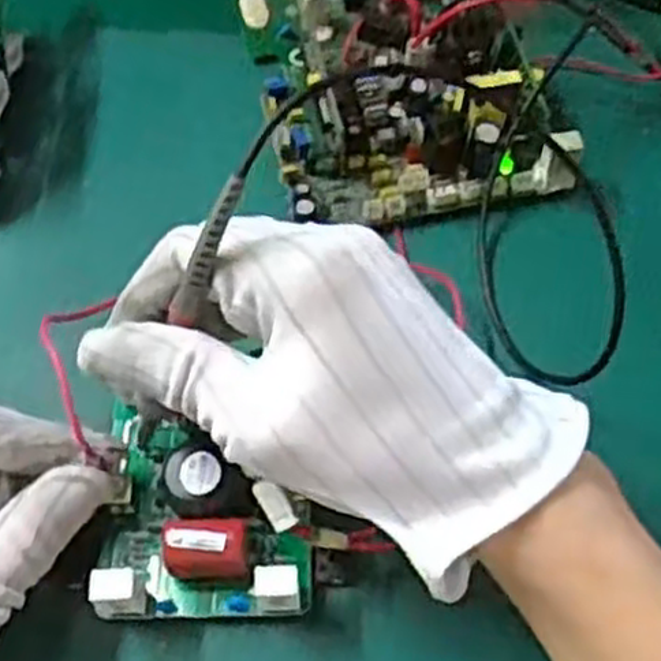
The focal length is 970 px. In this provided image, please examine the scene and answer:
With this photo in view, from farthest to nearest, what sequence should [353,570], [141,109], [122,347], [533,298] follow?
[141,109] → [533,298] → [353,570] → [122,347]

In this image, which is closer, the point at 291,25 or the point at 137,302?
the point at 137,302

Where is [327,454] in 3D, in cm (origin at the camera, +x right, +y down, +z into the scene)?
(-0.1, 3.3, 26.3)

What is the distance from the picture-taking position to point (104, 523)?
34.2cm

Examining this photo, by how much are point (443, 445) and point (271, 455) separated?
1.82 inches

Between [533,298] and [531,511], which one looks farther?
[533,298]

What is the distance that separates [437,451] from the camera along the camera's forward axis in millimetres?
259

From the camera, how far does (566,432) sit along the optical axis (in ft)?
0.91

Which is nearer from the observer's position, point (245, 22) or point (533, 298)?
point (533, 298)

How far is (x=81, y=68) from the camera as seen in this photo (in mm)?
452

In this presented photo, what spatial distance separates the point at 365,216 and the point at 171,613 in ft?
0.57

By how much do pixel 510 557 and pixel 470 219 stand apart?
185 mm

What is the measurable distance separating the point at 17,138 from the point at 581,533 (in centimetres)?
30.5

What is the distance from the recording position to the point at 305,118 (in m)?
0.43

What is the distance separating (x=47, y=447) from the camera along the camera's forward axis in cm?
31.8

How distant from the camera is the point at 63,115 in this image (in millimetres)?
439

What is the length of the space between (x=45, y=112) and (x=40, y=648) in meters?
0.23

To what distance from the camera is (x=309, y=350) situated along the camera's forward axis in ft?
0.86

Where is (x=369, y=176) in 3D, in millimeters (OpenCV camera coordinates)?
(17, -67, 416)

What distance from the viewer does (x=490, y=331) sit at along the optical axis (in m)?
0.39

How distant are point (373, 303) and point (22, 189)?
22.1 cm

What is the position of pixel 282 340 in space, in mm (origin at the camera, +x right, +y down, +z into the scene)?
(-13, 3, 268)

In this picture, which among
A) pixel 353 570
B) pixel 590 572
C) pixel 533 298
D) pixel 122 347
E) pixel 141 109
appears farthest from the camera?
pixel 141 109
